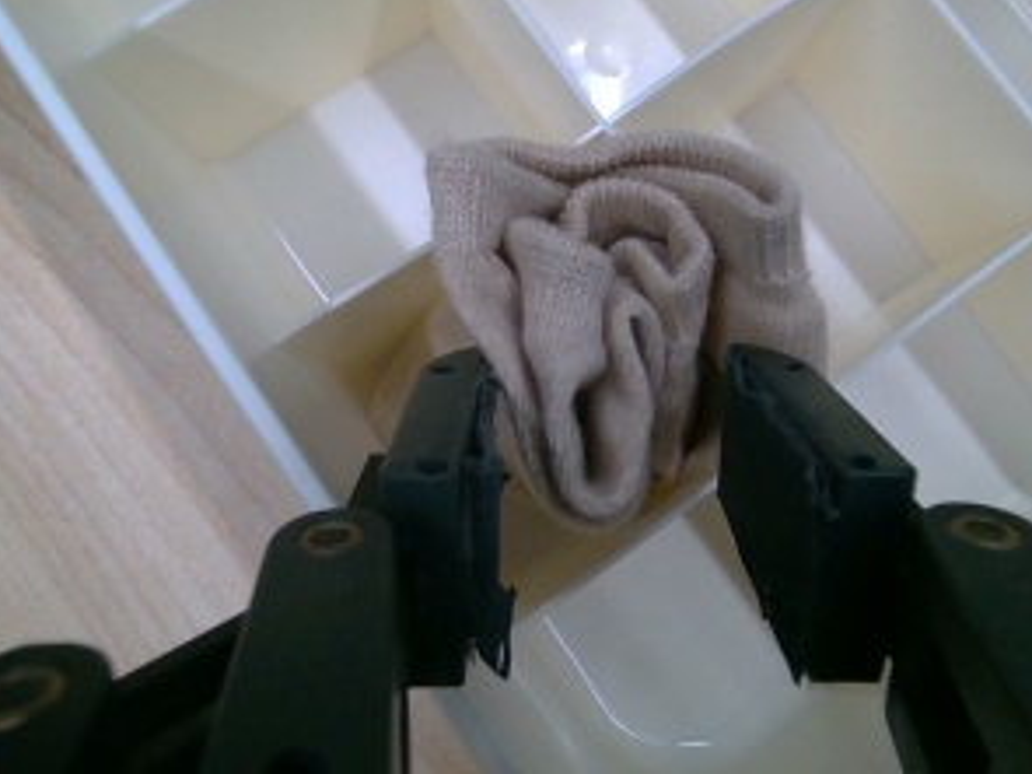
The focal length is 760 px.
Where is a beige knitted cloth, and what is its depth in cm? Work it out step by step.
Position in the image: (620, 239)
Edge pixels: (613, 139), (630, 513)
Size in pixels = √((630 - 613)² + (513 - 139)²) = 374 px
Actual size ≈ 5.0 cm
Depth = focal length · actual size / size in pixels = 760 · 5.0 / 374 = 10.2 cm
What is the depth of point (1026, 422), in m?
0.168
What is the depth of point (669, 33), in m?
0.175
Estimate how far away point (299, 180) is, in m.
0.167
